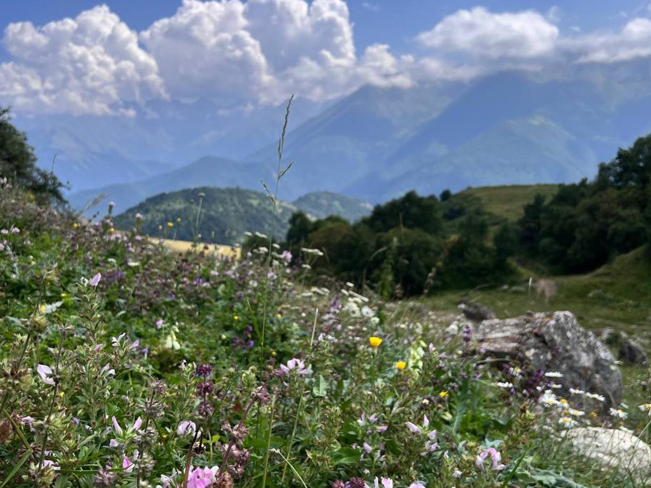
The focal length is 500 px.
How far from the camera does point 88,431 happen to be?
87.2 inches

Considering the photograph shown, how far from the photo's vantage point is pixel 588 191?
60855 millimetres

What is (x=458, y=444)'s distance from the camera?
10.4 feet

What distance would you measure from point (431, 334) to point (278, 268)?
2.63 meters

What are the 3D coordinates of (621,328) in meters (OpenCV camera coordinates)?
(15.47, 4.41, 26.45)

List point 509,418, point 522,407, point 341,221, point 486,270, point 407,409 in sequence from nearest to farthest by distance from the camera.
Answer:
point 522,407 < point 407,409 < point 509,418 < point 486,270 < point 341,221

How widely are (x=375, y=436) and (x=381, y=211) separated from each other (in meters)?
63.1

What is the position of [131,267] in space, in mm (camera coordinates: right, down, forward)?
(-2810, 342, 7238)

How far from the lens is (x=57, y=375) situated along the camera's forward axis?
1.45 meters

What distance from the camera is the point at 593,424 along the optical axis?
232 inches

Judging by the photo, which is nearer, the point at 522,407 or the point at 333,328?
the point at 522,407

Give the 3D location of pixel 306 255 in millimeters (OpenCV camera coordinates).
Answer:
(-380, 234, 10254)

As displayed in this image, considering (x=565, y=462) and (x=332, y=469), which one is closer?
(x=332, y=469)

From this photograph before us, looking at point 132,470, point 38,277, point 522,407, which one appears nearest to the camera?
point 132,470

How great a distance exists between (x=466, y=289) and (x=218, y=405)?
144 feet

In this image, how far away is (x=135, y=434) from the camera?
1.85 metres

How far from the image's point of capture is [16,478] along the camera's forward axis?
6.51 feet

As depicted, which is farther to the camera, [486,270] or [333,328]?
[486,270]

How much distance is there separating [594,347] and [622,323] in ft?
77.7

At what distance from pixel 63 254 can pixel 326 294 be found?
13.8ft

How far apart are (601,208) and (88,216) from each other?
175 feet

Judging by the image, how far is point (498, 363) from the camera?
7483 millimetres

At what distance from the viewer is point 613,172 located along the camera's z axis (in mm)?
59942
